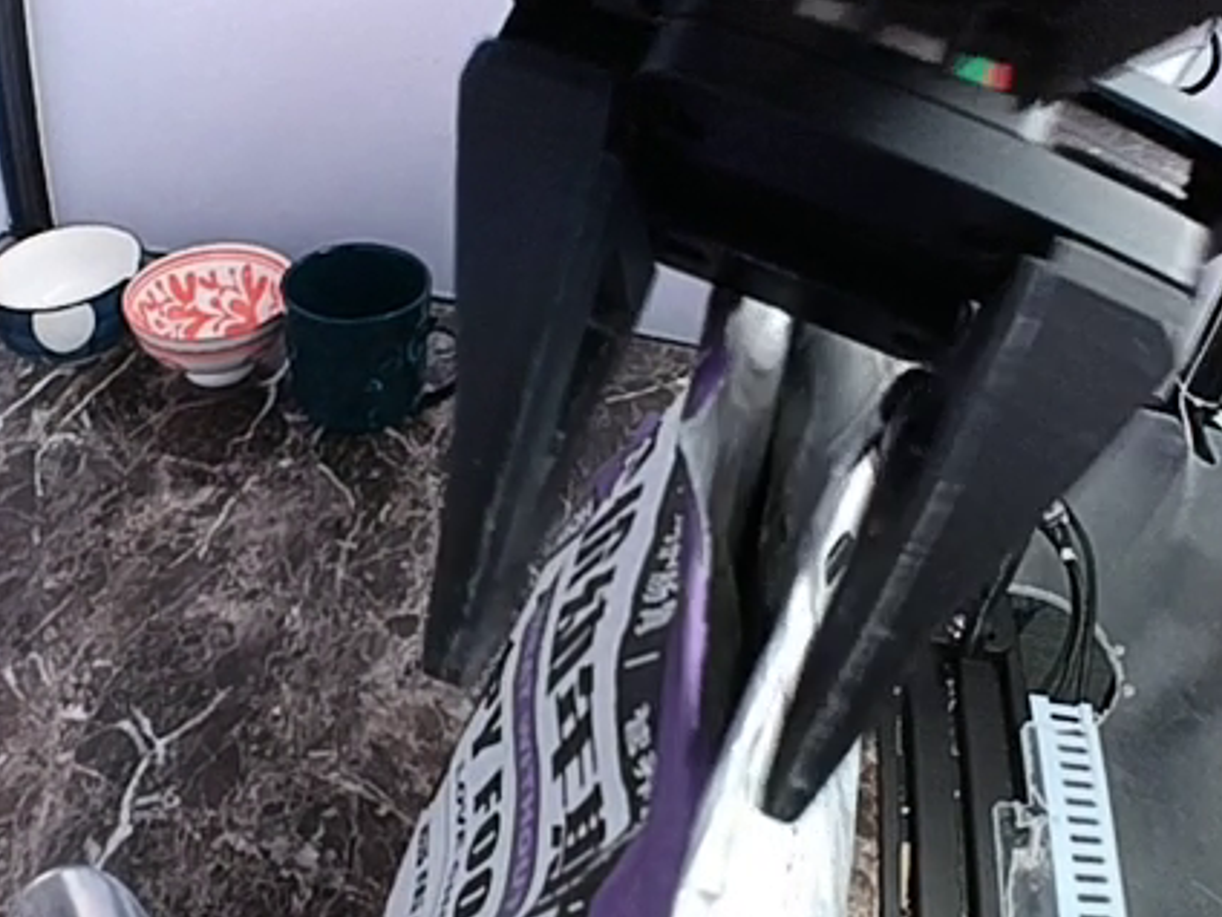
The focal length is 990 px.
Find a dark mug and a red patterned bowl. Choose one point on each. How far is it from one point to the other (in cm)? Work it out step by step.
Dark mug: pixel (355, 324), depth ≈ 51.9 cm
Red patterned bowl: pixel (214, 295), depth ≈ 61.6 cm
Difference across the image ≈ 13.6 cm
Depth difference = 61.6 − 51.9 = 9.7 cm
Total distance = √(difference across the image² + depth difference²) = √(13.6² + 9.7²) = 16.7 cm
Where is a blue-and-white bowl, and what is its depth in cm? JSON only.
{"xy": [56, 284], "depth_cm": 55.0}
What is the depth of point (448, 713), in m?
0.45
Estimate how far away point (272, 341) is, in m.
0.59
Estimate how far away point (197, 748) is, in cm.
40.8
